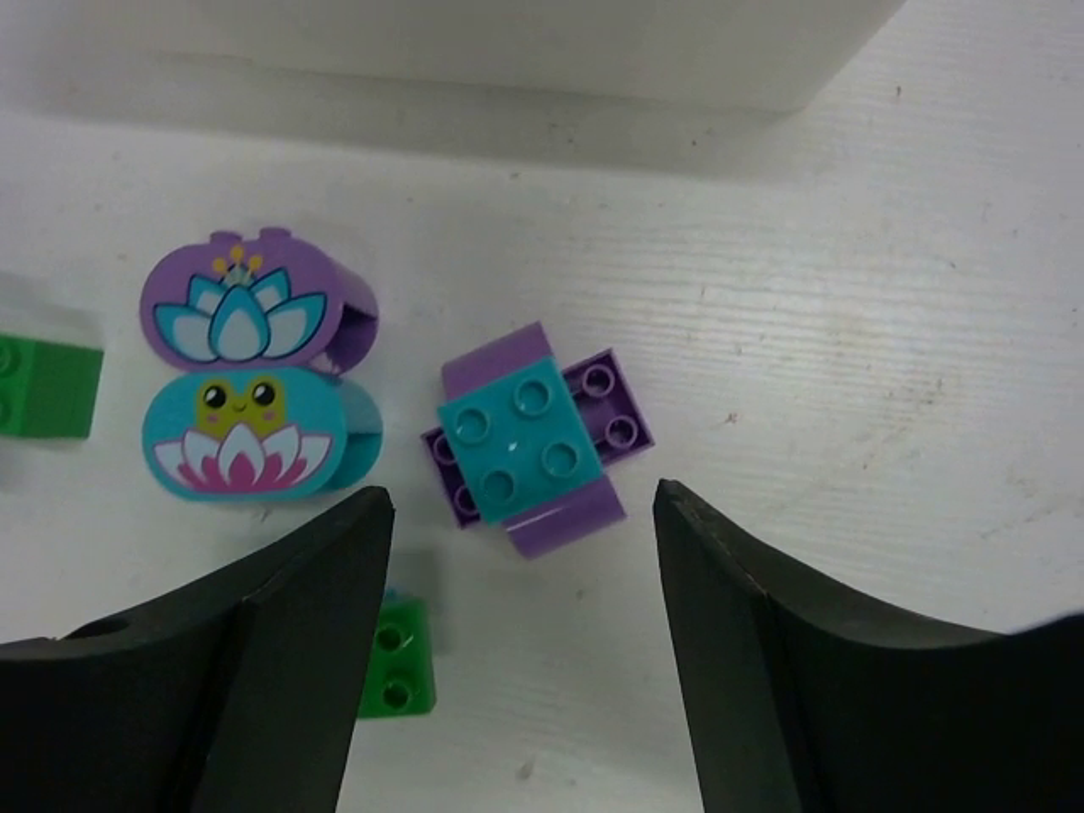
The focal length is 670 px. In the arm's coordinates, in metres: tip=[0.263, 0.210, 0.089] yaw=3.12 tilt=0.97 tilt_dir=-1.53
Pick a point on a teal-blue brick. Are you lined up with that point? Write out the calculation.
Teal-blue brick: at (525, 453)
Going straight down, the gripper lands at: (527, 496)
Offset right in the picture ~ 0.000 m
Offset up in the picture ~ 0.011 m
Picture right, in the arm's axes = (cos(yaw), sin(yaw)) = (cos(3.12), sin(3.12)) = (-1.000, 0.022)
Picture up, in the arm's axes = (-sin(yaw), cos(yaw)) = (-0.022, -1.000)
Move = offset right * picture right + offset up * picture up = 0.000 * (-1.000, 0.022) + 0.011 * (-0.022, -1.000) = (0.000, -0.011) m
Goal = tip + move = (0.263, 0.210) + (0.000, -0.011) = (0.263, 0.199) m
Distance to move = sqrt(0.000**2 + (-0.011)**2) = 0.011 m
Lined up (within 0.02 m)? 0.011 < 0.02, so yes
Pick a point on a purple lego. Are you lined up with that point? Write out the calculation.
Purple lego: at (588, 508)
Going straight down, the gripper lands at: (527, 496)
Offset right in the picture ~ 0.013 m
Offset up in the picture ~ -0.004 m
Picture right, in the arm's axes = (cos(yaw), sin(yaw)) = (cos(3.12), sin(3.12)) = (-1.000, 0.022)
Picture up, in the arm's axes = (-sin(yaw), cos(yaw)) = (-0.022, -1.000)
Move = offset right * picture right + offset up * picture up = 0.013 * (-1.000, 0.022) + (-0.004) * (-0.022, -1.000) = (-0.013, 0.004) m
Goal = tip + move = (0.263, 0.210) + (-0.013, 0.004) = (0.250, 0.214) m
Distance to move = sqrt((-0.013)**2 + 0.004**2) = 0.014 m
Lined up (within 0.02 m)? 0.014 < 0.02, so yes
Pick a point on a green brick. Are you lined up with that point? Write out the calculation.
Green brick: at (46, 380)
Going straight down, the gripper lands at: (527, 496)
Offset right in the picture ~ -0.158 m
Offset up in the picture ~ 0.038 m
Picture right, in the arm's axes = (cos(yaw), sin(yaw)) = (cos(3.12), sin(3.12)) = (-1.000, 0.022)
Picture up, in the arm's axes = (-sin(yaw), cos(yaw)) = (-0.022, -1.000)
Move = offset right * picture right + offset up * picture up = -0.158 * (-1.000, 0.022) + 0.038 * (-0.022, -1.000) = (0.157, -0.041) m
Goal = tip + move = (0.263, 0.210) + (0.157, -0.041) = (0.420, 0.169) m
Distance to move = sqrt(0.157**2 + (-0.041)**2) = 0.162 m
Lined up (within 0.02 m)? 0.162 >= 0.02, so no
